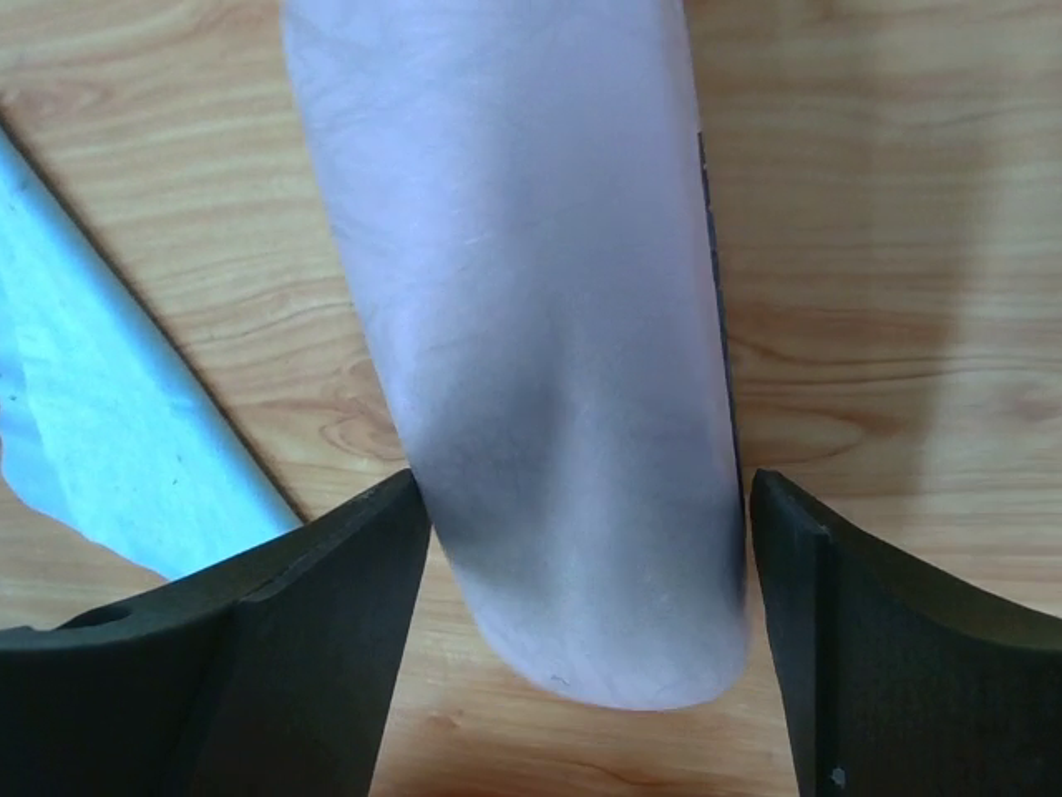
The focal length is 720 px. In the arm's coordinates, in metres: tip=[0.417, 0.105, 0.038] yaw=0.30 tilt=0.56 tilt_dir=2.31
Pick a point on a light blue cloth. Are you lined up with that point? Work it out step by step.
Light blue cloth: pixel (128, 460)
Going straight down, the gripper lands at: (588, 488)
Offset right in the image ≈ -0.143 m
Offset up in the image ≈ -0.019 m (as if seen from straight overhead; perspective puts the point's pixel above the landing spot)
Image right, in the arm's axes = (cos(yaw), sin(yaw)) = (cos(0.30), sin(0.30)) = (0.955, 0.296)
Image up, in the arm's axes = (-sin(yaw), cos(yaw)) = (-0.296, 0.955)
Move = offset right · image right + offset up · image up = -0.143 · (0.955, 0.296) + (-0.019) · (-0.296, 0.955) = (-0.131, -0.060) m
New position = tip + move = (0.417, 0.105) + (-0.131, -0.060) = (0.286, 0.045) m
Length of the move = √((-0.131)² + (-0.060)²) = 0.144 m
Lined up (within 0.02 m)? 0.144 ≥ 0.02, so no
